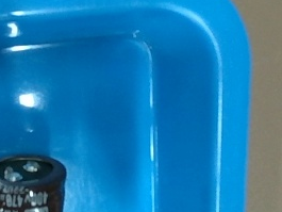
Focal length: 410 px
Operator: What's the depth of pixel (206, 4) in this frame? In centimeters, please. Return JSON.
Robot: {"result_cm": 13.6}
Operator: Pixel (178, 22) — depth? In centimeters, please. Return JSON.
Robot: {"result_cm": 14.0}
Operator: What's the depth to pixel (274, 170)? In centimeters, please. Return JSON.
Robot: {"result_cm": 21.0}
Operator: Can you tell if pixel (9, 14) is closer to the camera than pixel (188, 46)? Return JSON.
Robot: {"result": true}
